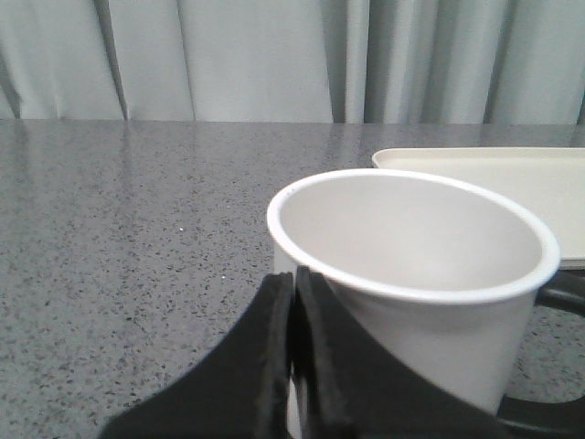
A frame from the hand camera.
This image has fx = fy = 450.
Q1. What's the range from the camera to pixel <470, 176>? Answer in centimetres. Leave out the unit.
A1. 43.2

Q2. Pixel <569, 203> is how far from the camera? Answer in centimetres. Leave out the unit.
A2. 38.1

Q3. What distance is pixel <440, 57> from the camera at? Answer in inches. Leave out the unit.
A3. 23.3

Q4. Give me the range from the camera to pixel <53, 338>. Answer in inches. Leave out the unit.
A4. 8.6

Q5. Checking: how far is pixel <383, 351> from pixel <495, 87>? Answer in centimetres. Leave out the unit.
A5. 62.7

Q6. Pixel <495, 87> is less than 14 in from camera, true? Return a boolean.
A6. False

